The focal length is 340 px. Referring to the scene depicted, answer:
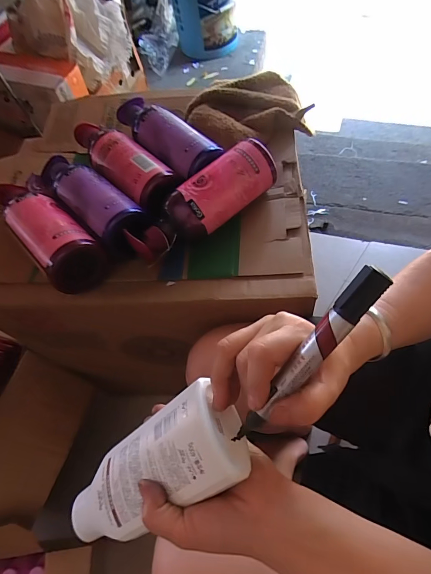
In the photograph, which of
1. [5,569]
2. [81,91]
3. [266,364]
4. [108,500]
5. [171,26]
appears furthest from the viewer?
[171,26]

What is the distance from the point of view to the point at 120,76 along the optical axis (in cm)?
104.7

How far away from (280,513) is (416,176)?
1254 mm

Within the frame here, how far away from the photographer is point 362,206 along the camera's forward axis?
1.13 metres

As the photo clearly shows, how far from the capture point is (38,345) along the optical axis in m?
0.60

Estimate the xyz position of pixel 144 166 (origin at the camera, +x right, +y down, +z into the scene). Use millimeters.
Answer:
(-95, -166, 500)

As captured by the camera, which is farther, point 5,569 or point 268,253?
point 5,569

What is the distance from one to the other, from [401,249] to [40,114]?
1.04 meters

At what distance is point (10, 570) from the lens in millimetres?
581

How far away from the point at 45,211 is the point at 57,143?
230mm

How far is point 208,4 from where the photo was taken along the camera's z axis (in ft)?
4.37

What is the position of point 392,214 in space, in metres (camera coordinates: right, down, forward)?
(0.584, -0.231, 1.090)

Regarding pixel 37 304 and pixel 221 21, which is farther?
pixel 221 21

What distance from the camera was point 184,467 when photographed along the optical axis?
0.24 metres

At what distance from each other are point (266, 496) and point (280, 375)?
91 millimetres

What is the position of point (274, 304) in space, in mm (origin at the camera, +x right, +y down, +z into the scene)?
(81, 26, 449)

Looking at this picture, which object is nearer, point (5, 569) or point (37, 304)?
point (37, 304)

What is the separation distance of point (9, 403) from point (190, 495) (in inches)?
21.94

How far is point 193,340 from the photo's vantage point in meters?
0.56

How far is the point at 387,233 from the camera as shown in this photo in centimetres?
105.3

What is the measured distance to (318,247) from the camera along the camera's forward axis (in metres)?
1.04

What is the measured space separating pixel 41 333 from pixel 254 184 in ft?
1.29

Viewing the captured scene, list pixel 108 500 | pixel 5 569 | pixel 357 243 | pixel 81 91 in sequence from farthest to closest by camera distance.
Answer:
pixel 357 243
pixel 81 91
pixel 5 569
pixel 108 500
